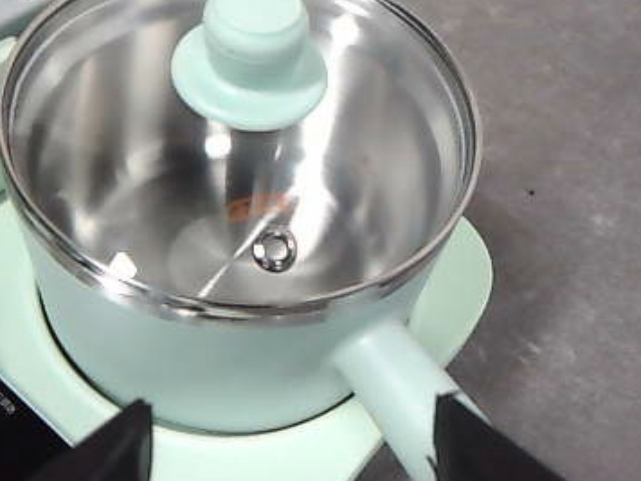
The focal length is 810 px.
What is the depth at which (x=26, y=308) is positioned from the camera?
0.313 metres

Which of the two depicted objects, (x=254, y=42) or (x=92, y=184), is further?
(x=92, y=184)

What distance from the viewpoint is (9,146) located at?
25.4 centimetres

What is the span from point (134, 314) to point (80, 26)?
0.390 ft

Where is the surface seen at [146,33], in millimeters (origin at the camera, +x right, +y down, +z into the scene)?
(-67, -80, 312)

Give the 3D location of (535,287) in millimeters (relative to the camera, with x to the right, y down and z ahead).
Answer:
(111, 24, 423)

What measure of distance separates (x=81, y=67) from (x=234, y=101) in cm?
8.5

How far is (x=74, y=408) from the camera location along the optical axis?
0.293 metres

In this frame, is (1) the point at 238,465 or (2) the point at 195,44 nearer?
(2) the point at 195,44

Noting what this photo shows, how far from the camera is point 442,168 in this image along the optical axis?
28.4cm

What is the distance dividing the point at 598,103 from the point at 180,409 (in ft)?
1.152

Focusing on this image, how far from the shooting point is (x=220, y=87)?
246 millimetres

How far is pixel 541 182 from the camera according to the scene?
1.532 ft

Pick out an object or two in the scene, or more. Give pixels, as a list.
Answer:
- clear glass lid [242,134]

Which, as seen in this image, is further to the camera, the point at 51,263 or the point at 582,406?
the point at 582,406

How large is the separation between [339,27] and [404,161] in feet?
0.185

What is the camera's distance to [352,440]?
30.2cm

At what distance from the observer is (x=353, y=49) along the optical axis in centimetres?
30.7
